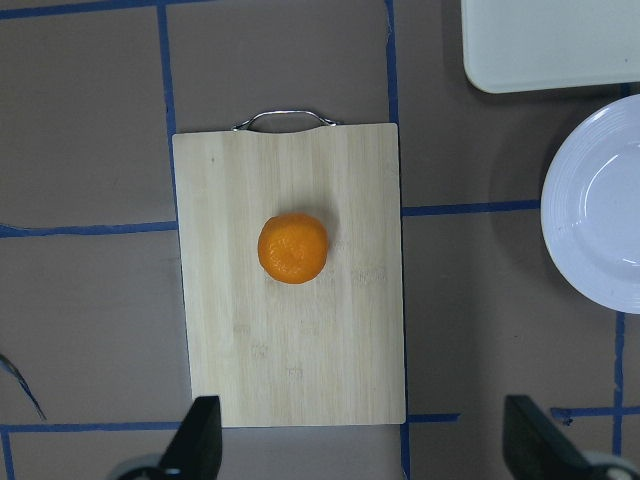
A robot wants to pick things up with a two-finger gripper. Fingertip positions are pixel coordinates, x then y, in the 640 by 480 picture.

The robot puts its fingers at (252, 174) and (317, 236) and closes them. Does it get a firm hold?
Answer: No

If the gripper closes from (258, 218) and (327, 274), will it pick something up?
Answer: Yes

